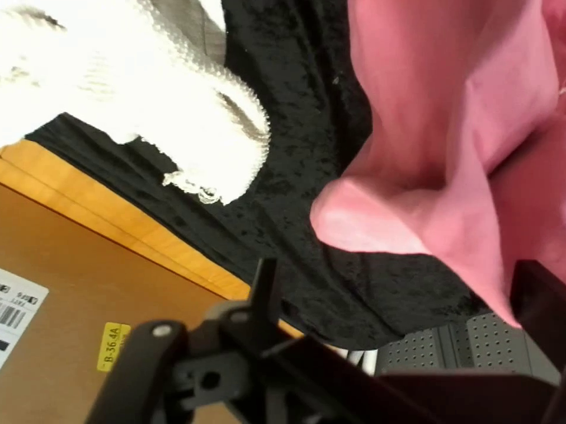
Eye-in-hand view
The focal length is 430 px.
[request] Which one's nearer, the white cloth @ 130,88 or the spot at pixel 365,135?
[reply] The white cloth @ 130,88
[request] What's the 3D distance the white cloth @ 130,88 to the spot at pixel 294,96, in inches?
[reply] 4.2 inches
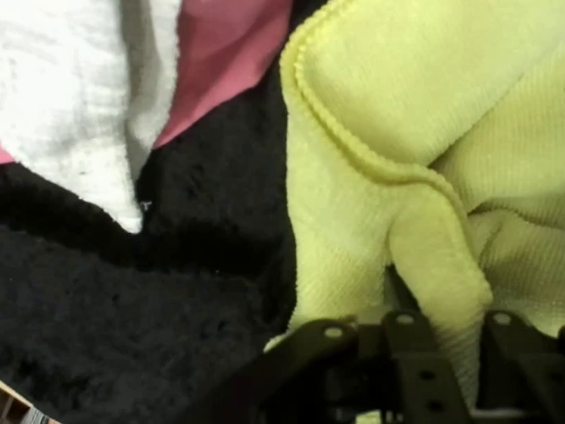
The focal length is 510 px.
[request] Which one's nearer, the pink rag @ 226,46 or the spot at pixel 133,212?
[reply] The pink rag @ 226,46
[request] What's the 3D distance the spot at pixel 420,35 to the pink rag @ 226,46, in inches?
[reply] 2.5 inches
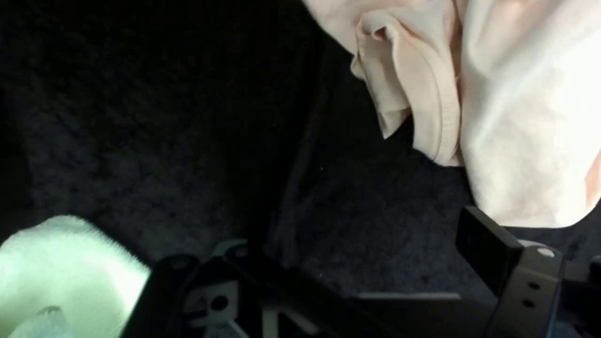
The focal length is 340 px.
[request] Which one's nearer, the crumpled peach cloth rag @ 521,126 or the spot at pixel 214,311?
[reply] The spot at pixel 214,311
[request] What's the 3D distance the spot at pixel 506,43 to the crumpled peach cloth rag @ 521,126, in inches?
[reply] 2.0 inches
